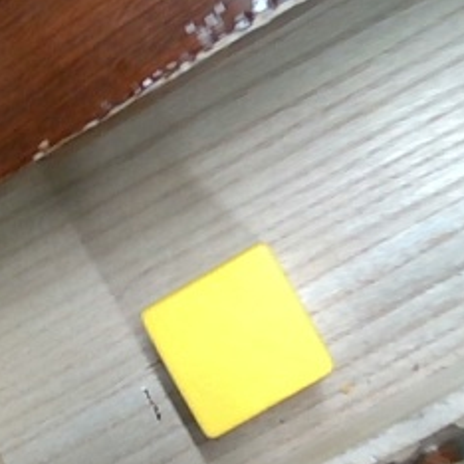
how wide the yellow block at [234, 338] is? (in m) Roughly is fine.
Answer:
0.05 meters.
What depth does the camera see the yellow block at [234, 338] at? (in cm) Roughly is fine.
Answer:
26 centimeters.
